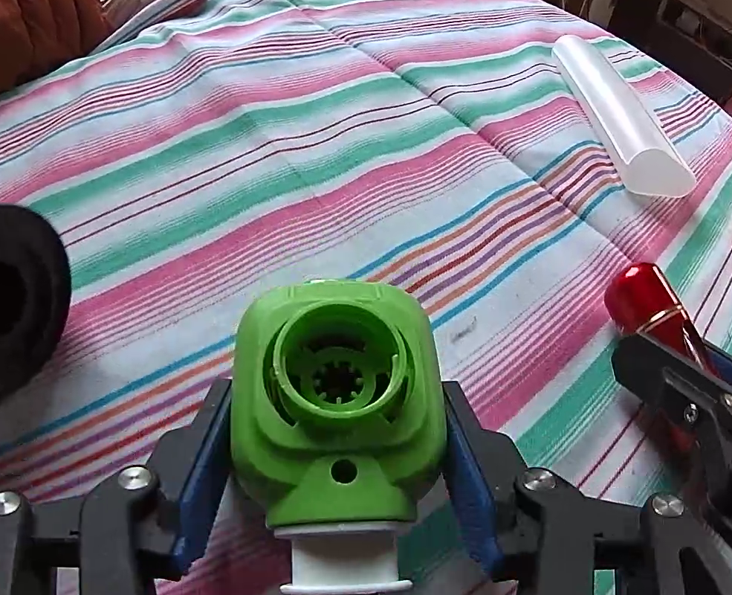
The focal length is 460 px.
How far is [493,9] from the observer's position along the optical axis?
363 millimetres

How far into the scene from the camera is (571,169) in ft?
0.700

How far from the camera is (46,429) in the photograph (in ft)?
0.364

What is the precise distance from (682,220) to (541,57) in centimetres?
17.0

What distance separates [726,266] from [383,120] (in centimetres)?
20.3

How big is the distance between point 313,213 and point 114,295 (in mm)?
81

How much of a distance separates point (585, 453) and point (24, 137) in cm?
29.3

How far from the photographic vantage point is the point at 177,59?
0.235 meters

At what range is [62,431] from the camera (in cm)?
11.2

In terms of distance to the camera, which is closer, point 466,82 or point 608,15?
point 466,82

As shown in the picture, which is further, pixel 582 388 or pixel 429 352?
pixel 582 388

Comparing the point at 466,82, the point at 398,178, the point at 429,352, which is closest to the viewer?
the point at 429,352

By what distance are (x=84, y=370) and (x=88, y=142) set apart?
0.409 ft

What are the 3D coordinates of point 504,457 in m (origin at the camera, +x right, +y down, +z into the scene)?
(0.029, 0.034, 0.089)

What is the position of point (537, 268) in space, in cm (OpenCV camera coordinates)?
(6.8, -1.1, 17.1)

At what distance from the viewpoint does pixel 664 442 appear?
0.130 metres

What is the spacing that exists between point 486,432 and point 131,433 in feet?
0.319

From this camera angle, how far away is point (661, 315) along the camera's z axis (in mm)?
132

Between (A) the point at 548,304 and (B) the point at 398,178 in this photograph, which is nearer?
(A) the point at 548,304

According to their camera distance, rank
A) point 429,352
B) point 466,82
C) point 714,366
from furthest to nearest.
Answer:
point 466,82, point 714,366, point 429,352

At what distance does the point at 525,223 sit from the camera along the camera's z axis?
185mm

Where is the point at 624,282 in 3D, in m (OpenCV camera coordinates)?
(0.093, -0.004, 0.145)

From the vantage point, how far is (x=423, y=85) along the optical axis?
9.59 inches
